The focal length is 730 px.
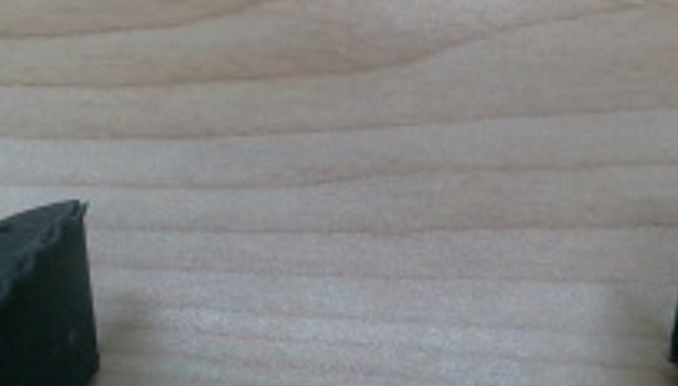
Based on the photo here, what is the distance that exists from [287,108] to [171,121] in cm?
1.9

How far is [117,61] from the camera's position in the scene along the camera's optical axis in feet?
0.409

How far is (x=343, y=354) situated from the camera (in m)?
0.101

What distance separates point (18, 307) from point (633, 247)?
0.282 feet

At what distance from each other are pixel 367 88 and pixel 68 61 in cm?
5.2

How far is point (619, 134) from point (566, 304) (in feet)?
0.106

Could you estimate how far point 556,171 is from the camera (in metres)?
0.116

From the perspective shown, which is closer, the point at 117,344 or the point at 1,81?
the point at 117,344

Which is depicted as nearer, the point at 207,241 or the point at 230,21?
the point at 207,241

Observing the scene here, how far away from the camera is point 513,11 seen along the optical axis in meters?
0.132

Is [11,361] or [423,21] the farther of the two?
[423,21]

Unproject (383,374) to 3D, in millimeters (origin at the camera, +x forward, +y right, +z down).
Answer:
(100, 6, 25)

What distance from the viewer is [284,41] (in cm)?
12.7

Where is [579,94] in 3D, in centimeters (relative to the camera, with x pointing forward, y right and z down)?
(12.3, 4.1, -1.7)

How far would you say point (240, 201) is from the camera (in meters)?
0.112

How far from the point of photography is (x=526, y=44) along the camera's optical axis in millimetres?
128

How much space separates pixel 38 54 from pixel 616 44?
102mm

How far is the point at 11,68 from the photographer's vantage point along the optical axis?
0.124 metres

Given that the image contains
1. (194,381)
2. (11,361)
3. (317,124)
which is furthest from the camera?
(317,124)

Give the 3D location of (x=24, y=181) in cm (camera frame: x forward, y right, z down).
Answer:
(11.3, -5.0, -0.2)

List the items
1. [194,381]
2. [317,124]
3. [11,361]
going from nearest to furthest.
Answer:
[11,361]
[194,381]
[317,124]

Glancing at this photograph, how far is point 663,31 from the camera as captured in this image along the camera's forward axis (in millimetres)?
130

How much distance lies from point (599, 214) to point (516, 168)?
1.4cm
